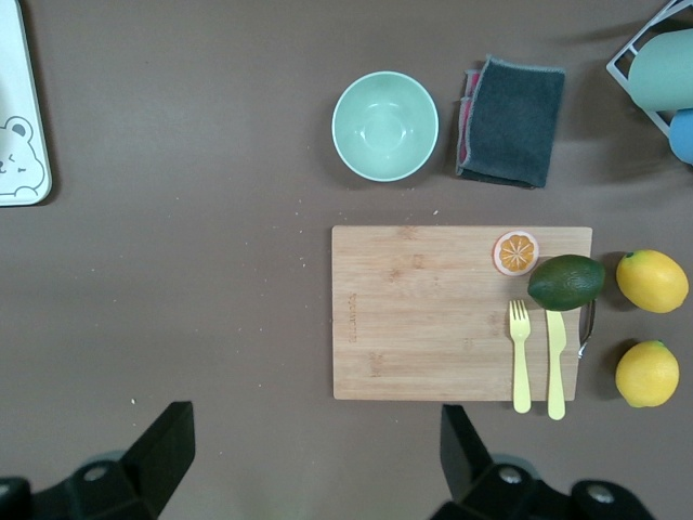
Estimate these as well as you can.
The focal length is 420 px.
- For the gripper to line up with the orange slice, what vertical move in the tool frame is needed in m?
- Estimate: 0.030 metres up.
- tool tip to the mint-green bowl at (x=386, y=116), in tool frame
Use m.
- The mint-green bowl is 0.059 metres right, 0.194 metres up and 0.365 metres forward.
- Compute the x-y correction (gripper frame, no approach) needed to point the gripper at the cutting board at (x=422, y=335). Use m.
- The alignment correction needed for the cutting board at (x=422, y=335) in the end effector's frame is 0.112 metres right and 0.082 metres down.
